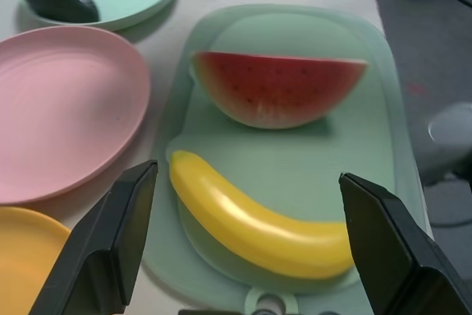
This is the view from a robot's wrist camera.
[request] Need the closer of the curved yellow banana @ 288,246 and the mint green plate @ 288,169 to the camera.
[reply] the curved yellow banana
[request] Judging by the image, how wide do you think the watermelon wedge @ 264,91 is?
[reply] approx. 0.060 m
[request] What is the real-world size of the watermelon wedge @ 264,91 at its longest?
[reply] approx. 0.112 m
